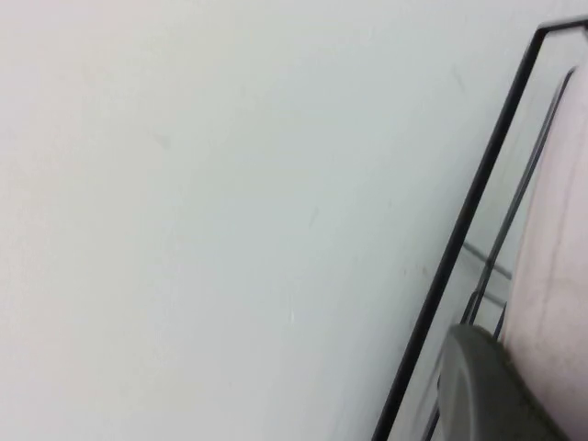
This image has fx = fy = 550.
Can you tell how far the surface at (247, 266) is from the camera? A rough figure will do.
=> 0.32 m or so.
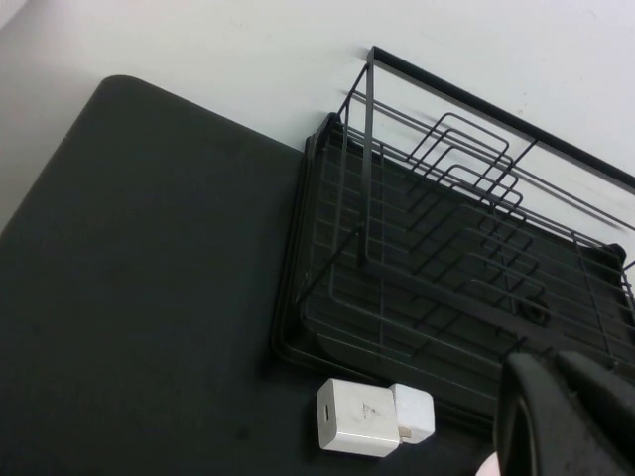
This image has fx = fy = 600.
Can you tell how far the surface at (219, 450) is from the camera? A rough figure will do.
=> 0.42 m or so.
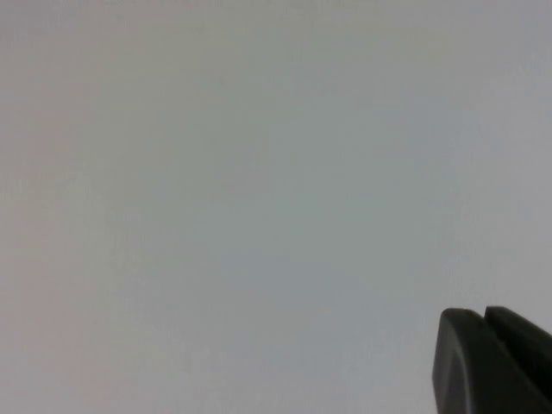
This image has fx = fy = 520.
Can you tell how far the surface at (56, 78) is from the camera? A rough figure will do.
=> 0.33 m or so.
